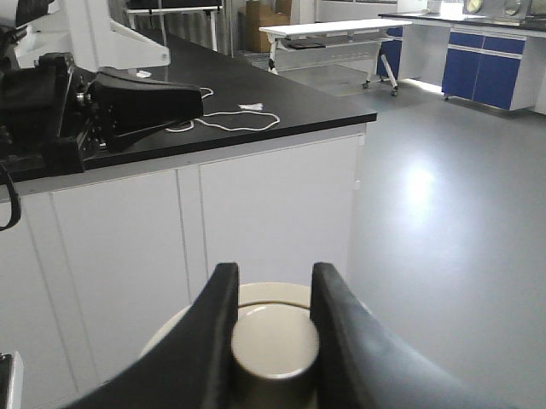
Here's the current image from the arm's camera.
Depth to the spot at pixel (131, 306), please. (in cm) It's about 117.8 cm away.
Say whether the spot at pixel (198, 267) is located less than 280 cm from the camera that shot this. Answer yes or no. Yes
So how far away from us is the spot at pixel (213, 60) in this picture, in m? I'd say 2.139 m.
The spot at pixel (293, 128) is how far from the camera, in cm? About 115.1 cm from the camera.
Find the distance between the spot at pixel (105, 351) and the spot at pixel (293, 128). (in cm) 82.5 cm
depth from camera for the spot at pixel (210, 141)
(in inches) About 41.8 in.
